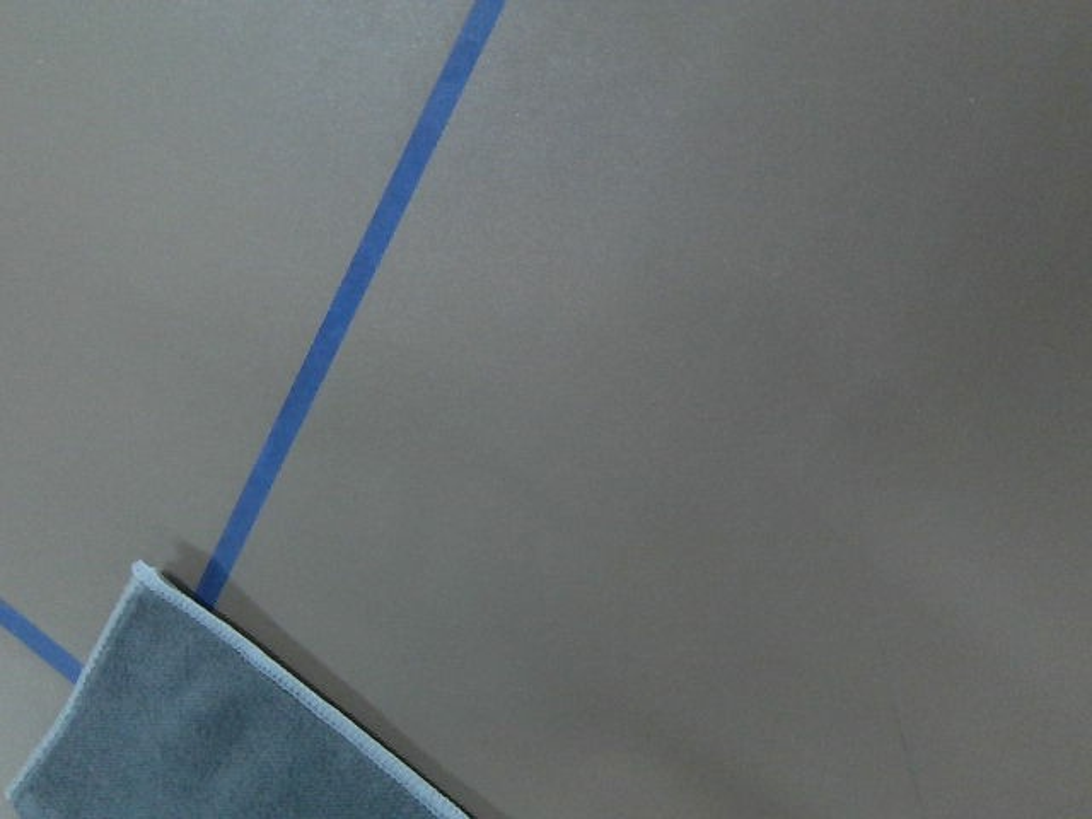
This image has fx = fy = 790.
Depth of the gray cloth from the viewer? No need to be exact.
Somewhere near 310 mm.
